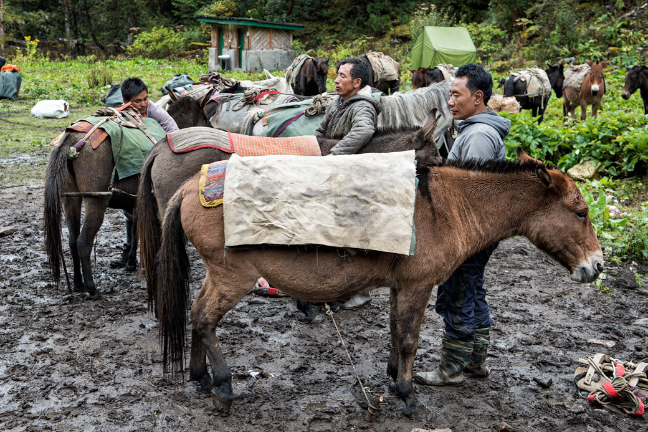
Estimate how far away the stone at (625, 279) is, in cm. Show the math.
Endpoints: (615, 282), (636, 282)
Physical size: about 22.2 cm
Apparent size = 636 - 615 = 21 px
Focal length: about 510 px
Distance = focal length * physical size / apparent size = 510 * 22.2 / 21 = 539.1 cm
